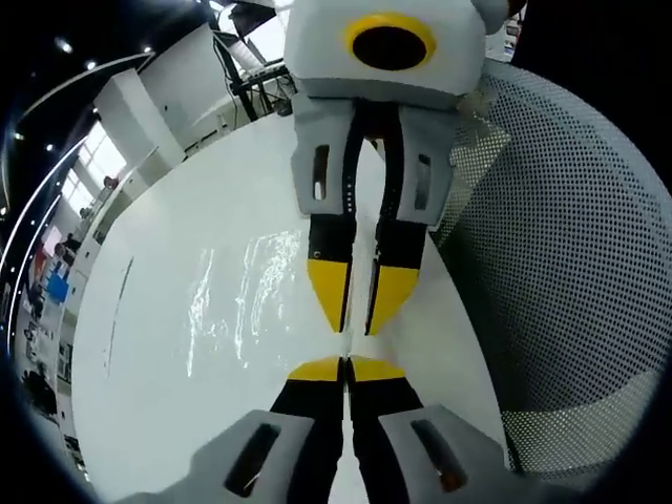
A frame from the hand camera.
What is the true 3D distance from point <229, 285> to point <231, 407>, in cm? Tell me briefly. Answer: Approximately 13.9 cm.
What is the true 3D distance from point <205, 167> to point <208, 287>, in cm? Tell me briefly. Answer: Approximately 43.6 cm.
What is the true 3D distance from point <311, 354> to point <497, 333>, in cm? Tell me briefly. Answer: Approximately 16.7 cm.
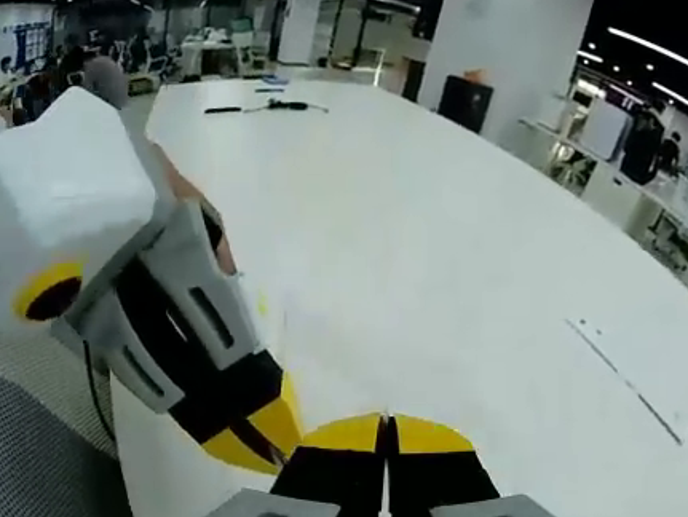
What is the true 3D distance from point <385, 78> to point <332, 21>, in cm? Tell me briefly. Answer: Approximately 156.4 cm.
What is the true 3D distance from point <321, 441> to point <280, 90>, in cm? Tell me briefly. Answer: Approximately 129.3 cm.
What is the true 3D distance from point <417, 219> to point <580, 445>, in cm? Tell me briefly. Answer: Approximately 43.2 cm.
